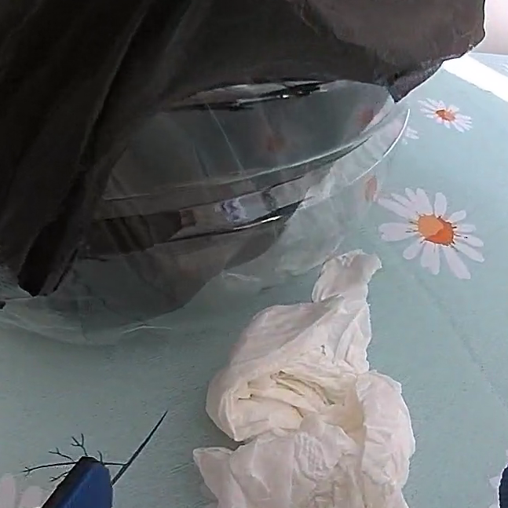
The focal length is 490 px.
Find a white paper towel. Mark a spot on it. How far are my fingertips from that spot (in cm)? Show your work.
Where the fingertips would meet: pixel (302, 453), depth ≈ 13.1 cm
White paper towel: pixel (324, 430), depth ≈ 15.1 cm
Forward = object depth − fingertip depth = 15.1 − 13.1 = 2.0 cm
Right of the fingertips ≈ 0.7 cm
Down from the fingertips ≈ -0.2 cm
Total distance = √(forward² + right² + down²) = √(2.0² + 0.7² + (-0.2)²) = 2.1 cm
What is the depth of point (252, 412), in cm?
16.4
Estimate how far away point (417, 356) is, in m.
0.214
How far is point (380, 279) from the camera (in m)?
0.234
